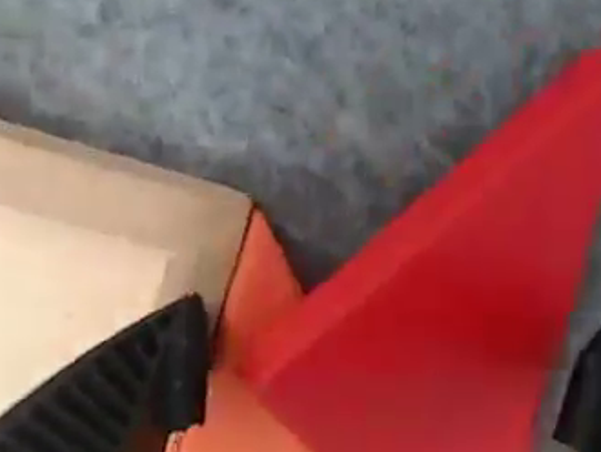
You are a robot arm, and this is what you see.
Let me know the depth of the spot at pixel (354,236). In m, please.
0.130m.
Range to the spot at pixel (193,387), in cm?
11.6cm.
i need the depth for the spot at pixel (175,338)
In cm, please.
11.4cm.
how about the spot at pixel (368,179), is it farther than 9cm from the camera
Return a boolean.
True
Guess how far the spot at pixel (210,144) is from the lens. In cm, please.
12.5cm.
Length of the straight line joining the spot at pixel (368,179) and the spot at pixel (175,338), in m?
0.038m.
